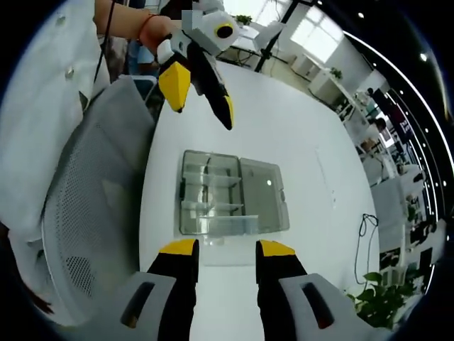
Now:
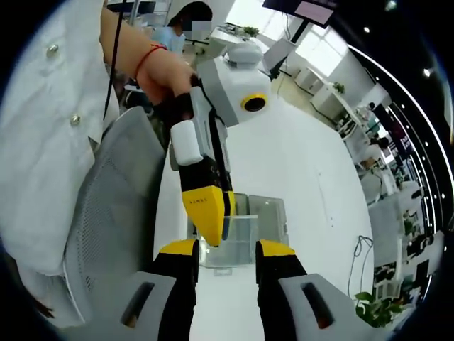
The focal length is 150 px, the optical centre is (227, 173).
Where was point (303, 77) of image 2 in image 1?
[299, 63]
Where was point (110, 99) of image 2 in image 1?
[101, 66]
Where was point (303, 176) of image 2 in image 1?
[300, 147]
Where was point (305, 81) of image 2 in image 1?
[301, 67]
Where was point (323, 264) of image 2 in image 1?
[328, 240]
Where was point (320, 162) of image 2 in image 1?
[317, 136]
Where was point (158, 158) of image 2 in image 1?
[148, 129]
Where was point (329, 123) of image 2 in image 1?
[327, 107]
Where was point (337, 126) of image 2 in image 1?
[335, 111]
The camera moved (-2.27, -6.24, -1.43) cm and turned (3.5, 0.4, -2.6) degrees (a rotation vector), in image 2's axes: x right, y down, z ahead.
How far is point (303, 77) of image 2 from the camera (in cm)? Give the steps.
Same point in image 1: (299, 63)
Lens distortion: too large to triangulate
Estimated depth: about 342.0 cm
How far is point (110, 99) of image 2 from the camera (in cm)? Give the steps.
Same point in image 1: (101, 66)
Lens distortion: too large to triangulate
Estimated depth: about 15.5 cm
